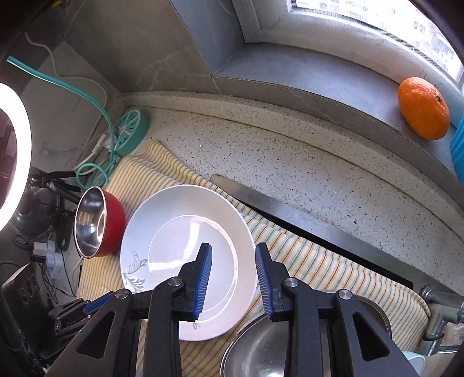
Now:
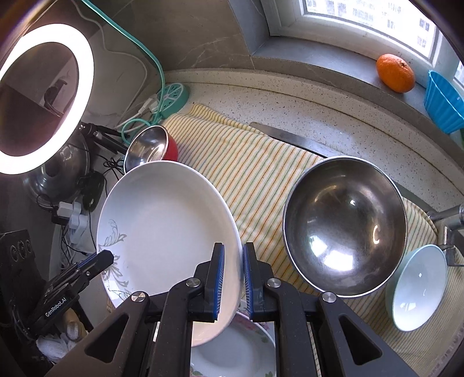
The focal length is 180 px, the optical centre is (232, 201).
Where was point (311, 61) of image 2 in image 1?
[298, 83]
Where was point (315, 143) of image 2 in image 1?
[296, 212]
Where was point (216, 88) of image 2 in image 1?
[177, 117]
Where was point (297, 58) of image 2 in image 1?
[278, 78]
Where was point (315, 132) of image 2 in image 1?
[298, 191]
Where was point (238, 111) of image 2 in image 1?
[199, 155]
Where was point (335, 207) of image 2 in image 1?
hidden
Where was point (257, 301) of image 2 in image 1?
on the gripper
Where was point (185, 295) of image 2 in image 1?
on the gripper
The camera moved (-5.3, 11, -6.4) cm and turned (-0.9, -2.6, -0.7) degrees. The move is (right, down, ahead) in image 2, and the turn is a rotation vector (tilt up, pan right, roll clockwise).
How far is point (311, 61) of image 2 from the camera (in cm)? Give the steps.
Same point in image 1: (298, 83)
Lens distortion: too large to triangulate
Estimated depth ≈ 22.5 cm
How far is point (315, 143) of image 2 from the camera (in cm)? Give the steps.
Same point in image 1: (296, 212)
Lens distortion: too large to triangulate
Estimated depth ≈ 27.4 cm
